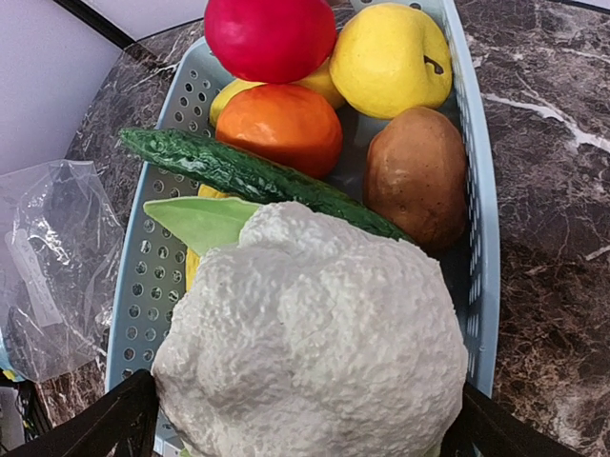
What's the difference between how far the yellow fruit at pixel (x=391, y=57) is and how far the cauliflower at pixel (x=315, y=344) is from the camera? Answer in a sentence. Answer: The gap is 8.2 centimeters.
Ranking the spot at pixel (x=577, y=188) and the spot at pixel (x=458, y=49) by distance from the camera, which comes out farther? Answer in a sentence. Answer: The spot at pixel (x=577, y=188) is the more distant one.
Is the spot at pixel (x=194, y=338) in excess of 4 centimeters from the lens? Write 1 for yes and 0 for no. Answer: 1
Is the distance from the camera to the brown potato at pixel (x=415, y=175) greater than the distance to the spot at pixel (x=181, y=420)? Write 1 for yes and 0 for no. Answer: 1
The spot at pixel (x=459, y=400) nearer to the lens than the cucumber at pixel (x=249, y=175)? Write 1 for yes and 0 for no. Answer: 1
